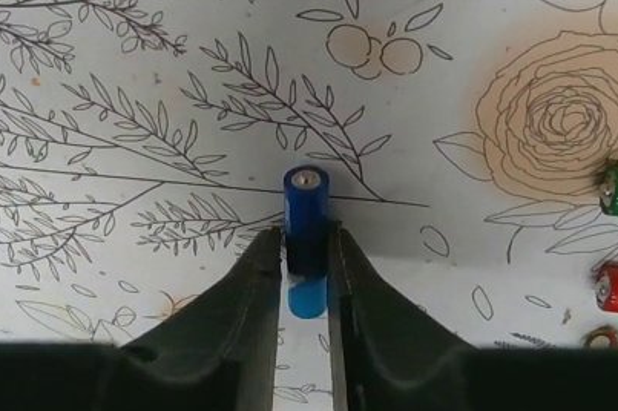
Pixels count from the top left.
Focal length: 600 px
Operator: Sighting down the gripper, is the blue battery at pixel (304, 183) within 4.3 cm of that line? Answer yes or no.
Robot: Yes
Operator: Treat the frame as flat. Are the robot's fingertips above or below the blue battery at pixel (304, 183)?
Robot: Below
